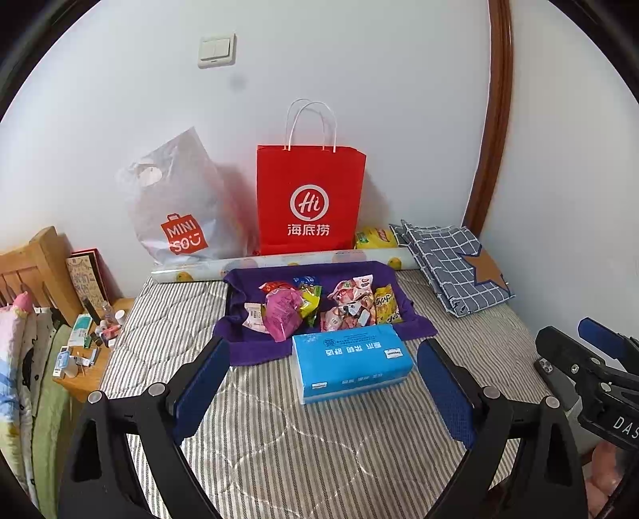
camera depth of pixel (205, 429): 25 cm.
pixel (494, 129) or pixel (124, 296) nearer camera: Pixel (494, 129).
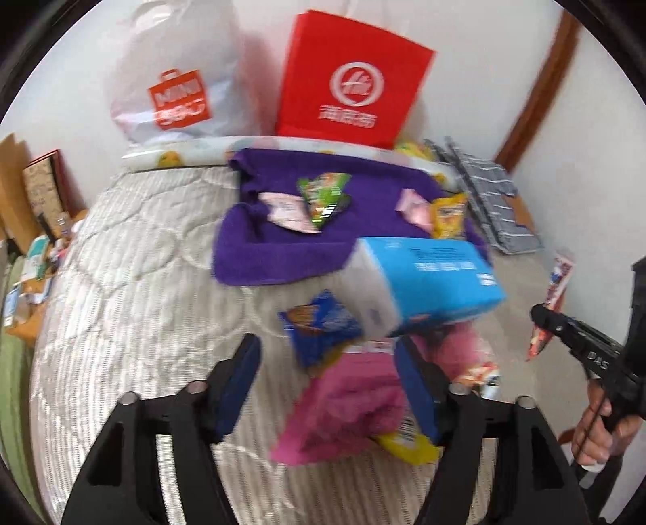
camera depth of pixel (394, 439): 12 cm.
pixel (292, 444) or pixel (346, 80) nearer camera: Pixel (292, 444).
